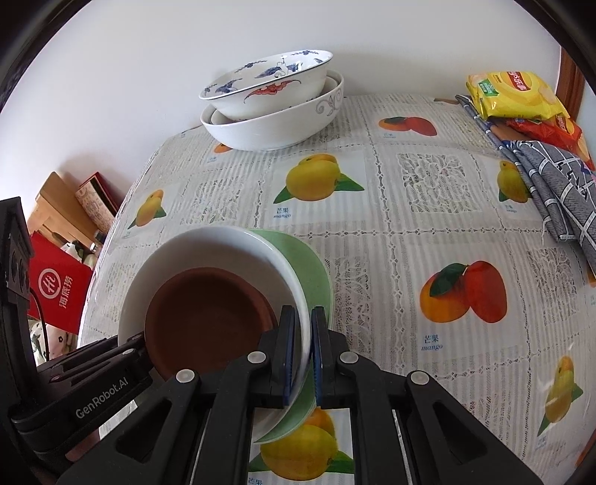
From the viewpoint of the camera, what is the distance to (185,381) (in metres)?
0.062

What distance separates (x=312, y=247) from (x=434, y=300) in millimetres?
108

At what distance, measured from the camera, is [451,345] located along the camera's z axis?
131mm

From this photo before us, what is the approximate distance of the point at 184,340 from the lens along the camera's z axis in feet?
0.363

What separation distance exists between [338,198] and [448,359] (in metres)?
0.169

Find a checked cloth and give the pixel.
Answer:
(559, 194)

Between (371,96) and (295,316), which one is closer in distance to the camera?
(295,316)

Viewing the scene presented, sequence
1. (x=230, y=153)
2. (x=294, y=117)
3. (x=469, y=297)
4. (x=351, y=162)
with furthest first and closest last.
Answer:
(x=230, y=153) → (x=351, y=162) → (x=294, y=117) → (x=469, y=297)

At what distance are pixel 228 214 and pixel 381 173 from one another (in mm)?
166

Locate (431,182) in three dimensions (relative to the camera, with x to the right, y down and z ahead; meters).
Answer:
(0.132, -0.074, 0.201)

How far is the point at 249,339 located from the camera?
0.114 meters

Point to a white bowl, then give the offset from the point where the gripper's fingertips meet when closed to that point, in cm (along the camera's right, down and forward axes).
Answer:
(209, 250), offset (-5.8, -3.9, 0.3)

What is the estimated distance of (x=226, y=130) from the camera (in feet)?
0.702

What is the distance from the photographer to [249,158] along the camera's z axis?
27.7 cm

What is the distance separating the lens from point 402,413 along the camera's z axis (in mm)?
60

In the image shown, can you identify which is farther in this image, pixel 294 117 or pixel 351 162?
pixel 351 162

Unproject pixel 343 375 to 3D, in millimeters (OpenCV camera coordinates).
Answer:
(15, 43, 73)

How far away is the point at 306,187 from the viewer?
0.733 feet

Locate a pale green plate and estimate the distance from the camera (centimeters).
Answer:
(317, 276), 14.0 centimeters

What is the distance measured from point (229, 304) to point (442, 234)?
0.577ft
